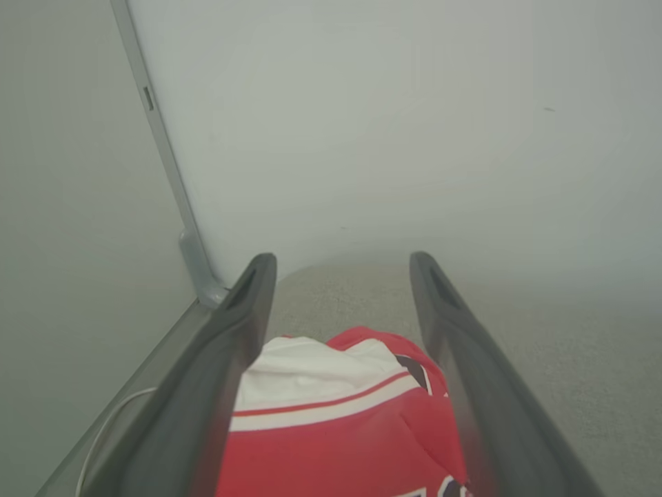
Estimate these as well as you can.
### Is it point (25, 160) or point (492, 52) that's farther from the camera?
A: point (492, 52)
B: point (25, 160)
B

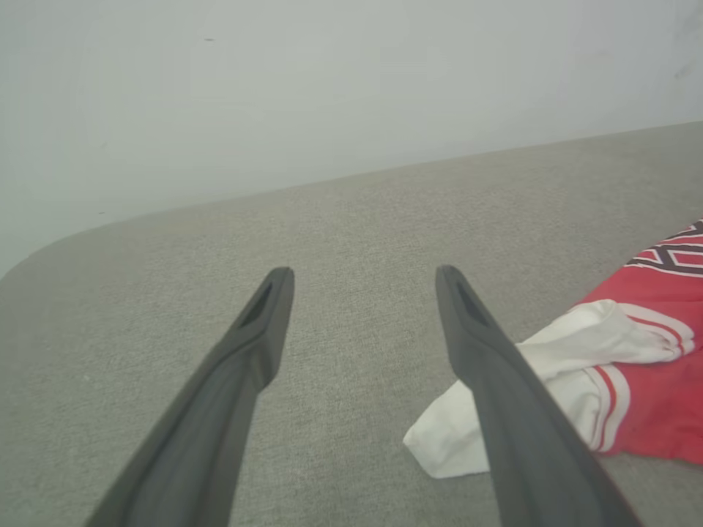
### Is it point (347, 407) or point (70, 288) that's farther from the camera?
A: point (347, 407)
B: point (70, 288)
B

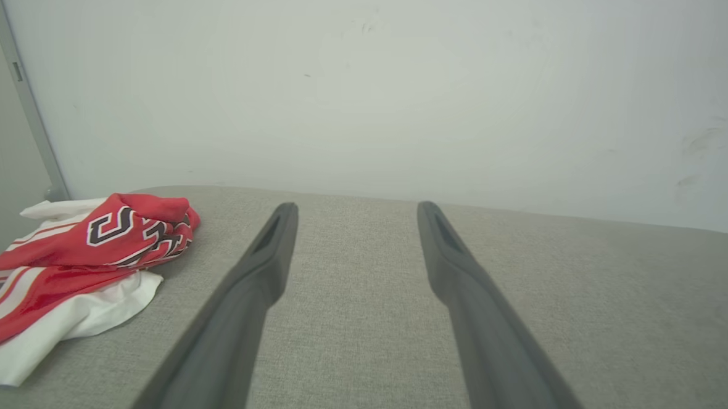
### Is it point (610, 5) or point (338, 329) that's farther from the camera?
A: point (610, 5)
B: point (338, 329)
A

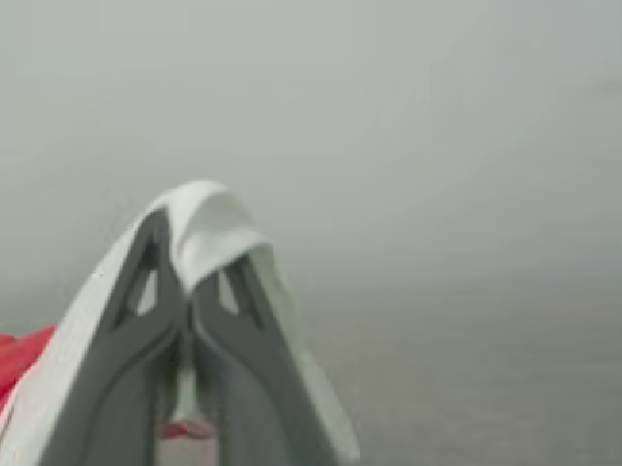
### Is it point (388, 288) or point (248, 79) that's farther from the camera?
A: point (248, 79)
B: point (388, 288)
B

